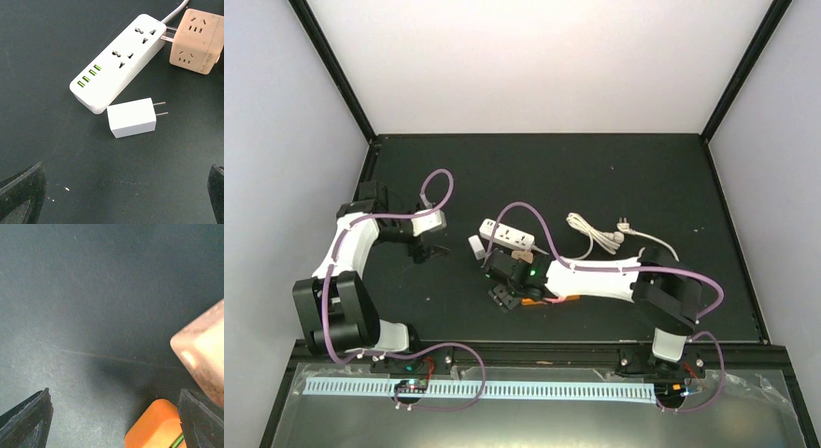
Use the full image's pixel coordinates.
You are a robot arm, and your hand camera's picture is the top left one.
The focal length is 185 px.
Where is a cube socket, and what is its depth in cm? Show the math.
Location: (198, 41)
Opposite edges: (175, 33), (222, 48)
Apparent size = √((222 - 175)² + (48 - 33)²) = 49 px
True size ≈ 5.7 cm
Depth = focal length · true size / apparent size = 185 · 5.7 / 49 = 21.5 cm
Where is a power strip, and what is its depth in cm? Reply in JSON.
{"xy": [117, 69], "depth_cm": 24.1}
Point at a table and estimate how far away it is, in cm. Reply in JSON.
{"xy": [23, 93], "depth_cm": 27.8}
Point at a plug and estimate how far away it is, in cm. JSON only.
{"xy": [132, 120], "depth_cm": 19.7}
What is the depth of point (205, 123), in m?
0.236
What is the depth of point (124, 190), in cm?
21.7
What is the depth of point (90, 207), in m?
0.215
